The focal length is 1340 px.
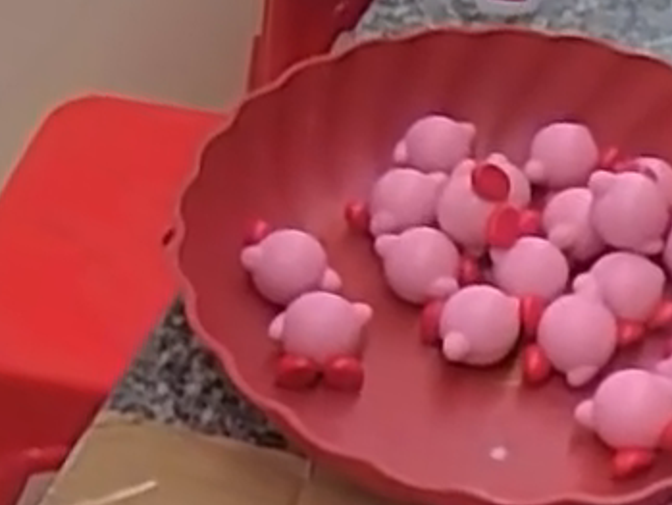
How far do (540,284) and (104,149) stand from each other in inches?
20.85

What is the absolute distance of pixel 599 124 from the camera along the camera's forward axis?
54.9 centimetres

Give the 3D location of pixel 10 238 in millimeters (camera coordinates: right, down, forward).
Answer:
(-214, -9, 897)

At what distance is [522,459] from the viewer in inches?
18.28

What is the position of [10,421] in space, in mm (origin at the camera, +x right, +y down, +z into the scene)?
(-203, 105, 845)

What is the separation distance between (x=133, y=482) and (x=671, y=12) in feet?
1.21

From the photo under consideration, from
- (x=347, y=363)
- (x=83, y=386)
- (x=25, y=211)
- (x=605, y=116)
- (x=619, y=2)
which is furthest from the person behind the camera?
(x=25, y=211)

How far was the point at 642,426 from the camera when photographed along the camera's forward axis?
0.45 meters

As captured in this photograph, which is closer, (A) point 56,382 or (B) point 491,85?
(B) point 491,85

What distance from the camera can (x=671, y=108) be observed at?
54.1 cm

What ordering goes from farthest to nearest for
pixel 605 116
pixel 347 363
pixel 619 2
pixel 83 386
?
pixel 83 386 > pixel 619 2 > pixel 605 116 > pixel 347 363

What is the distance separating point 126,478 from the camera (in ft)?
1.49

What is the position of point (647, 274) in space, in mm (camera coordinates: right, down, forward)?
(118, 8, 500)

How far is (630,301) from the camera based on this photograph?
0.49 meters

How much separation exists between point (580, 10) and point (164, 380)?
30.2 centimetres

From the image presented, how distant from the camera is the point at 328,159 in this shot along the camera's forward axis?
54.9cm

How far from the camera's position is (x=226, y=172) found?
0.51 metres

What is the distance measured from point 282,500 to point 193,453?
0.04 meters

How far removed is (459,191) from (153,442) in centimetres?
14.5

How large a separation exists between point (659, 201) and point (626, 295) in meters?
0.04

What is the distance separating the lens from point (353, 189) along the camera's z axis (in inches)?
21.74

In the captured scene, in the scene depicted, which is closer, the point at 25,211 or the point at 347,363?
the point at 347,363

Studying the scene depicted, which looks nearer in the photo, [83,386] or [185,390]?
[185,390]
